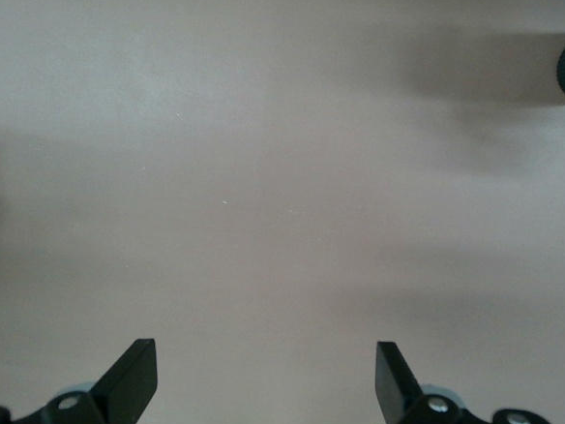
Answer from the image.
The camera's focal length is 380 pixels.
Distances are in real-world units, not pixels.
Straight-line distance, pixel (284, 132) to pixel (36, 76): 0.373 m.
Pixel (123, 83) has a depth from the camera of 0.549 m.
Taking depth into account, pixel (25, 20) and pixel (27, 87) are 0.091 m apart.
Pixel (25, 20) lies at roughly 0.544 m from the camera.
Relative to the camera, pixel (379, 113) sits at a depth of 0.533 m.
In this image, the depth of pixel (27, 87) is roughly 0.559 m.
